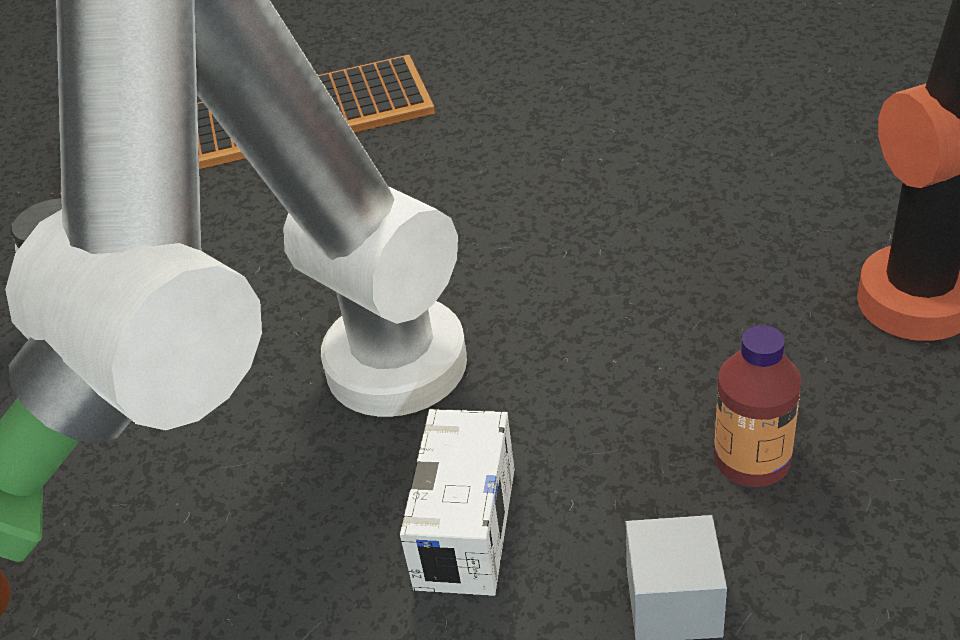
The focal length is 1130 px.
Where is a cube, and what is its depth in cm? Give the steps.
Location: (675, 578)
Endpoints: (628, 582), (723, 575)
Size in pixels = √((723 - 628)² + (582 - 575)²) = 95 px
Physical size ≈ 6.3 cm
Distance from the camera = focal length × physical size / size in pixels = 1130 × 6.3 / 95 = 74.9 cm
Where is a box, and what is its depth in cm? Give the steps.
Location: (459, 502)
Endpoints: (443, 591), (471, 411)
Size in pixels = √((471 - 443)² + (591 - 411)²) = 182 px
Physical size ≈ 13.7 cm
Distance from the camera = focal length × physical size / size in pixels = 1130 × 13.7 / 182 = 85.1 cm
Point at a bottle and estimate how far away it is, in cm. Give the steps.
Location: (757, 410)
Endpoints: (717, 403), (797, 408)
Size in pixels = √((797 - 717)² + (408 - 403)²) = 80 px
Physical size ≈ 5.8 cm
Distance from the camera = focal length × physical size / size in pixels = 1130 × 5.8 / 80 = 81.9 cm
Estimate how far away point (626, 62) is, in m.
1.374
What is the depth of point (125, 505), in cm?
93.5
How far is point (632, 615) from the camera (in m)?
0.809
